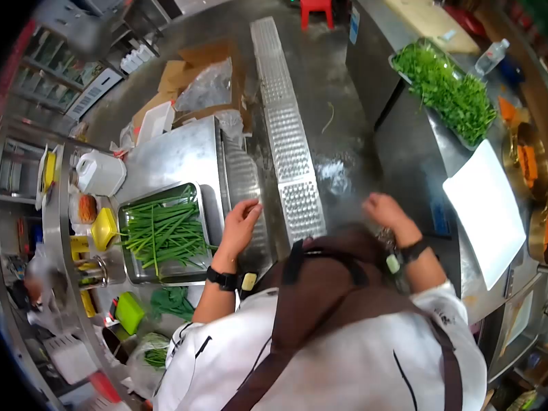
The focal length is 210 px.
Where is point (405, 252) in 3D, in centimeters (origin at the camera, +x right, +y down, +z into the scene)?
(27.6, 10.3, 37.9)

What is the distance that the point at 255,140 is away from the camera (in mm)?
1434

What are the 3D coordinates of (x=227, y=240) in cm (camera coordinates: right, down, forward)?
(-9.1, 6.7, 39.8)

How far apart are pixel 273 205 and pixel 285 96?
822 mm

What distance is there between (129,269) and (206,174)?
462 mm

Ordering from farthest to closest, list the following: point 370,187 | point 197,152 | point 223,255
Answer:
point 370,187 → point 197,152 → point 223,255

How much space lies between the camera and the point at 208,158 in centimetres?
60.8

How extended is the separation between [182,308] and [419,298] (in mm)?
655

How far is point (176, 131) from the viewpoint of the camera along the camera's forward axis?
65.9 cm

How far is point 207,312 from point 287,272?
17.9cm

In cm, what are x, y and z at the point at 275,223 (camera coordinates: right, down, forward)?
(1.1, 11.4, 134.2)

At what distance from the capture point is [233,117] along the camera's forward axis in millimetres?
1038

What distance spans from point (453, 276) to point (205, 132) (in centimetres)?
95.3

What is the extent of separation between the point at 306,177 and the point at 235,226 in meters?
1.025

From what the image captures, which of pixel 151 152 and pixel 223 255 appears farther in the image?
pixel 151 152

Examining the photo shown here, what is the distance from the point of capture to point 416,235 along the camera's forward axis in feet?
1.196

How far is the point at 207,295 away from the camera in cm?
36.7

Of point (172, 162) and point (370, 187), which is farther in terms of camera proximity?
point (370, 187)

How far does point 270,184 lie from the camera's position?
4.533 ft

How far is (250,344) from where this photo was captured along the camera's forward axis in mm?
193

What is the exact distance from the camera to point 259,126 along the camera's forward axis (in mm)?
1435

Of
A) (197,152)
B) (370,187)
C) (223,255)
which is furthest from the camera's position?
(370,187)

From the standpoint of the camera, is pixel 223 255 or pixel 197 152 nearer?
pixel 223 255
